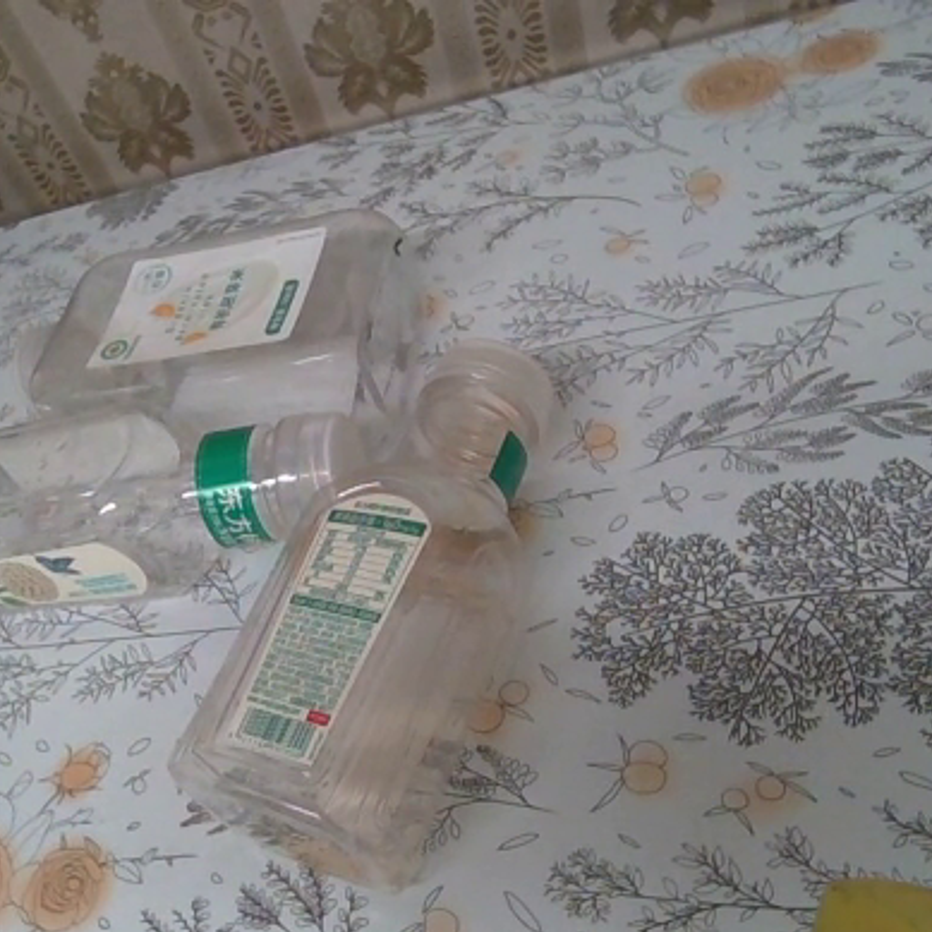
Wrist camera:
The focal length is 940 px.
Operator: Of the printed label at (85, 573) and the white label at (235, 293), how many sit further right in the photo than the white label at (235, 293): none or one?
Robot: None
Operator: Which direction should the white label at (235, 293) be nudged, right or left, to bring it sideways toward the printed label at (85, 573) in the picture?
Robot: Left
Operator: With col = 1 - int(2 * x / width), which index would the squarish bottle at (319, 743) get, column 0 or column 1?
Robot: Column 1
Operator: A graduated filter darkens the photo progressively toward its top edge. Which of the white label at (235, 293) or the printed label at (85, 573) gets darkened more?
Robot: The white label
